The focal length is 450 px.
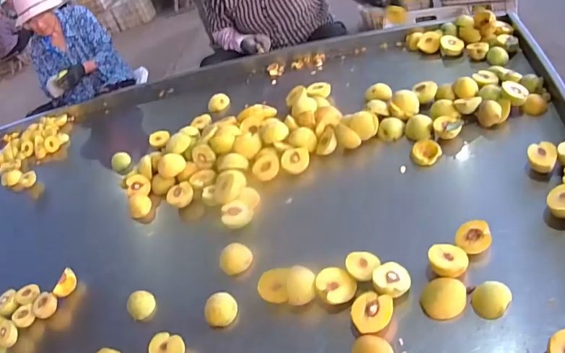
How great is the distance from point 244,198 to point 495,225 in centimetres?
50.6

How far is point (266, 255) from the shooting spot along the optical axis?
2.692 ft

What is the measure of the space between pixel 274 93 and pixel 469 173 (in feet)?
2.167

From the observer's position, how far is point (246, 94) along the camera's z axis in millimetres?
1352

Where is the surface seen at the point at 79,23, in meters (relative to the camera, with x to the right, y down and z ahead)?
(-0.907, -0.689, 1.768)

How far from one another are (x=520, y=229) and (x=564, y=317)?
18.4cm

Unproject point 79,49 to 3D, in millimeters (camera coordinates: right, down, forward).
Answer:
(-924, -582, 1823)

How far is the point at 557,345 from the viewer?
484 millimetres

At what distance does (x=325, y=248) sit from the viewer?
2.547 ft

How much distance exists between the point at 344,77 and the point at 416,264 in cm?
68.6

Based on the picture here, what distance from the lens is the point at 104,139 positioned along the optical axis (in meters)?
1.450

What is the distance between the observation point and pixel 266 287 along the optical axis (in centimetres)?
73.3

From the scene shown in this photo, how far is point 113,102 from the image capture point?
1.614 m

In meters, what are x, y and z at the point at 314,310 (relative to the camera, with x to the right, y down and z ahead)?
(0.054, 0.222, 0.717)

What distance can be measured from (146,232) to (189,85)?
0.658 metres

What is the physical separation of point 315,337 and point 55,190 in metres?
1.012

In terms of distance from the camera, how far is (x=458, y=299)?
61.6 centimetres

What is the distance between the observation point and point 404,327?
630 millimetres
